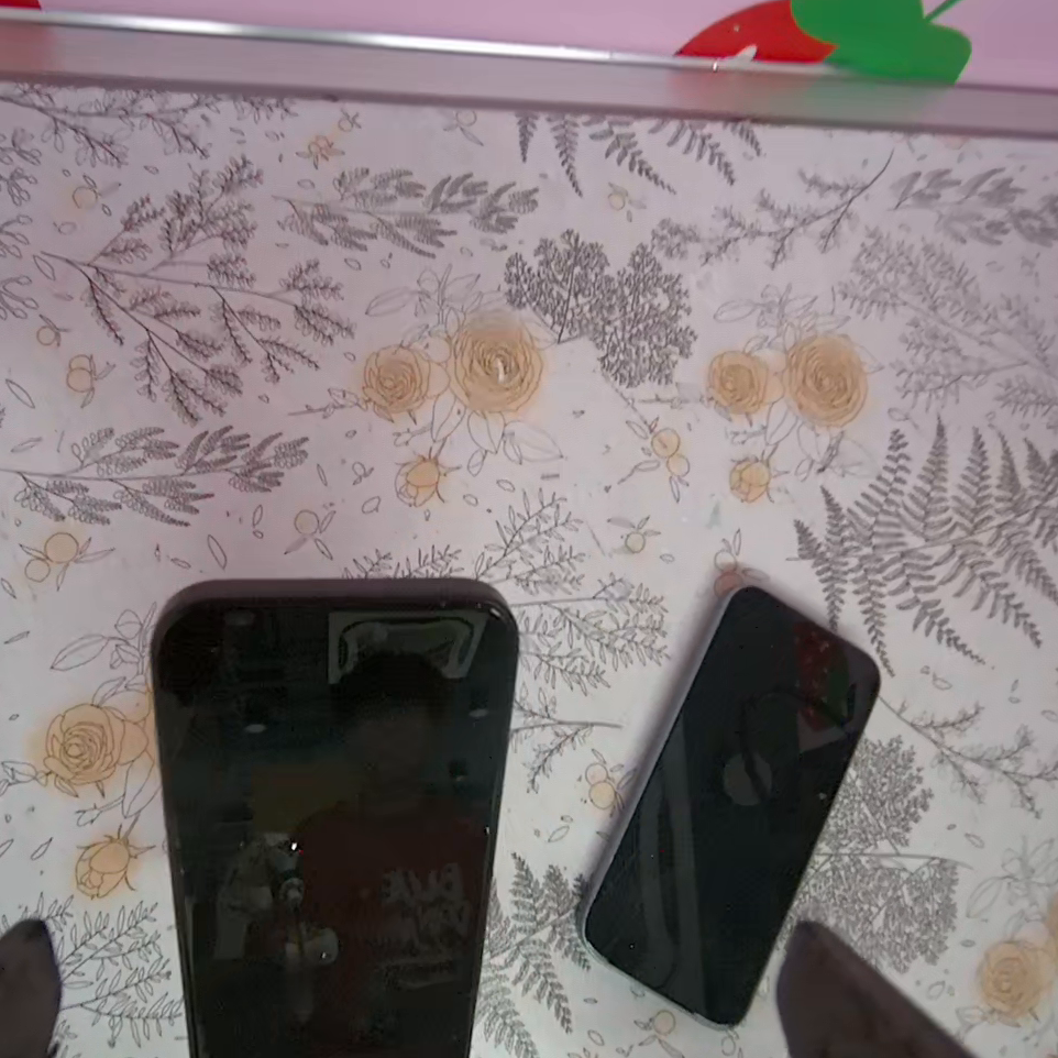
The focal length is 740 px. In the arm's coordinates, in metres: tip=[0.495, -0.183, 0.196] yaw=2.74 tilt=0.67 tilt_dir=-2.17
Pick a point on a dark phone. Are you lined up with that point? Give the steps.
Dark phone: at (332, 696)
Where the gripper would land if it went straight down: (385, 846)
Error right in the image ≈ -0.012 m
Error up in the image ≈ 0.030 m
Image right, in the arm's axes = (cos(yaw), sin(yaw)) = (cos(2.74), sin(2.74)) = (-0.920, 0.391)
Image up, in the arm's axes = (-sin(yaw), cos(yaw)) = (-0.391, -0.920)
Move = error right * image right + error up * image up = -0.012 * (-0.920, 0.391) + 0.030 * (-0.391, -0.920) = (-0.001, -0.032) m
New position = tip + move = (0.495, -0.183) + (-0.001, -0.032) = (0.494, -0.215) m
Distance to move = sqrt((-0.001)^2 + (-0.032)^2) = 0.032 m
Lined up (within 0.02 m)? 0.032 >= 0.02, so no
